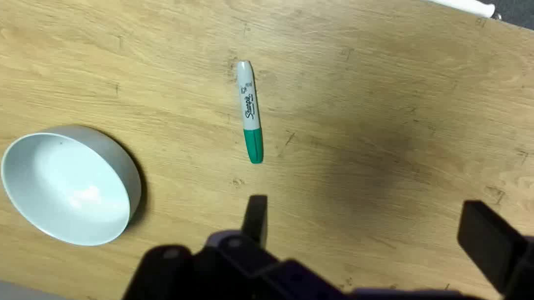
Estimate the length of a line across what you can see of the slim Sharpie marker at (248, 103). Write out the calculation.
Physical span ≈ 13.7 cm
Edge pixels: (243, 61), (256, 163)
Apparent span = √((256 - 243)² + (163 - 61)²) = 103 px
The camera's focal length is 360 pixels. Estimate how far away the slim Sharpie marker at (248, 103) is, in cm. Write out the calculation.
Depth = focal length · physical span / apparent span = 360 · 13.7 / 103 = 47.9 cm
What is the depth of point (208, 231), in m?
0.586
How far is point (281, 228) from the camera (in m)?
0.566
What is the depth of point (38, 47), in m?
0.469
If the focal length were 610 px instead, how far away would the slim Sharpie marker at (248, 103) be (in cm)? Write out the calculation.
Depth = focal length · physical span / apparent span = 610 · 13.7 / 103 = 81.1 cm
